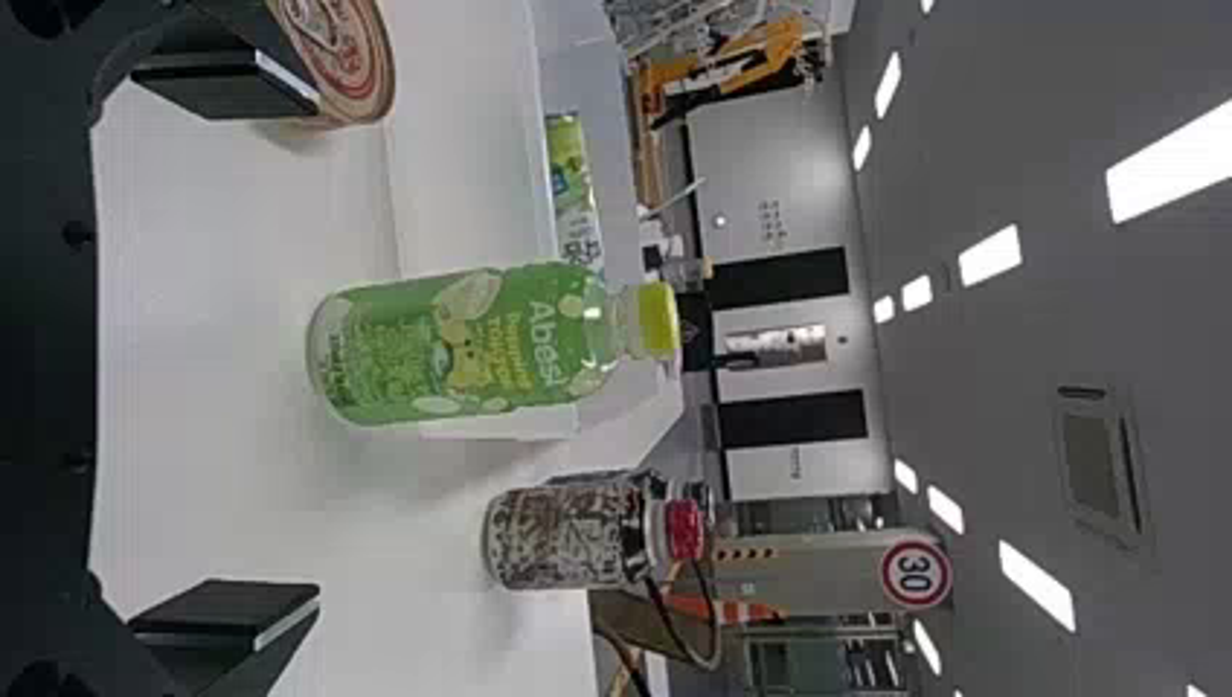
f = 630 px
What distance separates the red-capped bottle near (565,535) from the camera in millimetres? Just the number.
388
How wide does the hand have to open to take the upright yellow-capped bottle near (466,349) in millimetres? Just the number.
61
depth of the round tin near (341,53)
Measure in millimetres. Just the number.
265
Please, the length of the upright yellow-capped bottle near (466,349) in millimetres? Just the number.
147
